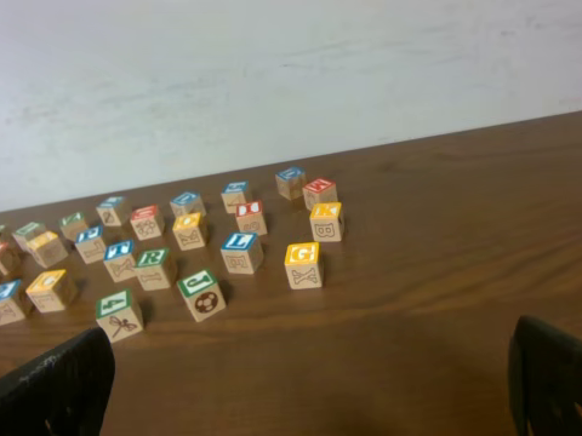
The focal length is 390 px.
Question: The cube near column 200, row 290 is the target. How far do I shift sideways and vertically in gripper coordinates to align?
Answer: Move 9.0 cm to the left and 12.9 cm down.

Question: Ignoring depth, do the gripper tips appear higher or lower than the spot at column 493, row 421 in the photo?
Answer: The gripper tips are higher in the photo.

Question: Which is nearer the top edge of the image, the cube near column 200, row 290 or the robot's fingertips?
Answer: The cube near column 200, row 290 is closer to the top edge than the robot's fingertips.

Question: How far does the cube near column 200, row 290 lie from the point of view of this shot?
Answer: Roughly 34.1 cm from the viewpoint.

